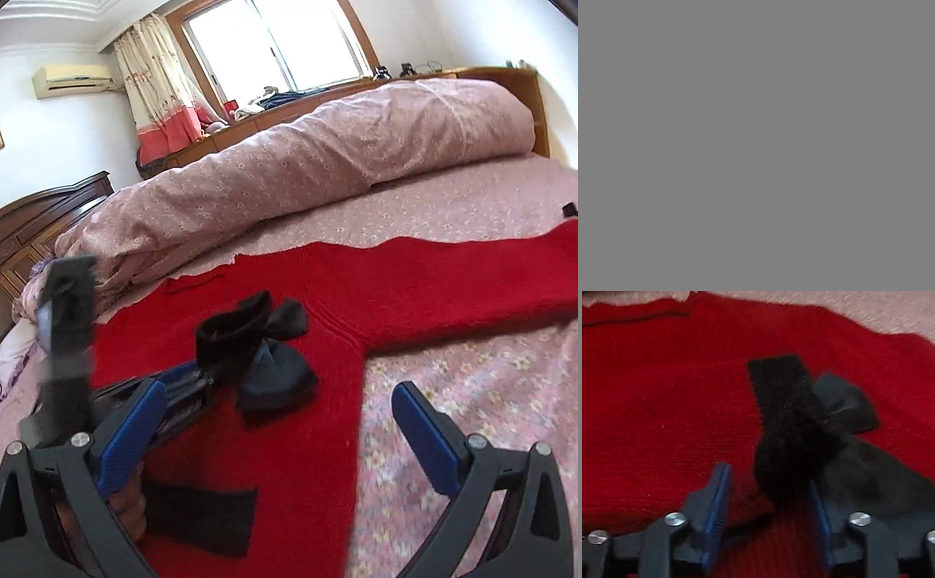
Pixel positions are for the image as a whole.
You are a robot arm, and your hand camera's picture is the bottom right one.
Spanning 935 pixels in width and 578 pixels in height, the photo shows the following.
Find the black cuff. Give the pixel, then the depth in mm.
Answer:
(782,427), 108 mm

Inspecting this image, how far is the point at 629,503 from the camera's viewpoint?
0.357 ft

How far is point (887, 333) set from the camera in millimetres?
251

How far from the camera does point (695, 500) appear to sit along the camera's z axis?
0.09 meters

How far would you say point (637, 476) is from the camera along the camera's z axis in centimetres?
11.9

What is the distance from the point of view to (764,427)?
0.15 m

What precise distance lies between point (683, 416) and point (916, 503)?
0.444 ft

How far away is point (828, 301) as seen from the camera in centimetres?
27.6

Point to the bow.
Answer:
(854,458)

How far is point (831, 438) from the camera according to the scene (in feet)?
0.32

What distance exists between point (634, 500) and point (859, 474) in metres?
0.11

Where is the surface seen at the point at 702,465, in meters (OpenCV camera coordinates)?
(-0.028, 0.016, 0.129)

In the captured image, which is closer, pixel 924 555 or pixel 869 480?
pixel 924 555

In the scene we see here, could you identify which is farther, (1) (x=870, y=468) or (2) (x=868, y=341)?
(2) (x=868, y=341)

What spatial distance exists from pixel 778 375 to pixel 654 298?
18.7 cm

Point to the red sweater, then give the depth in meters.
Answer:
(597, 415), 0.137 meters

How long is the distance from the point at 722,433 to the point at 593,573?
9.8 cm

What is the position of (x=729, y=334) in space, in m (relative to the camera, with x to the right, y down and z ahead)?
(-0.024, -0.080, 0.201)

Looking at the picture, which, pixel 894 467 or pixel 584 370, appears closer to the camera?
pixel 894 467

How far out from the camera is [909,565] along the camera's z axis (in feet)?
0.22
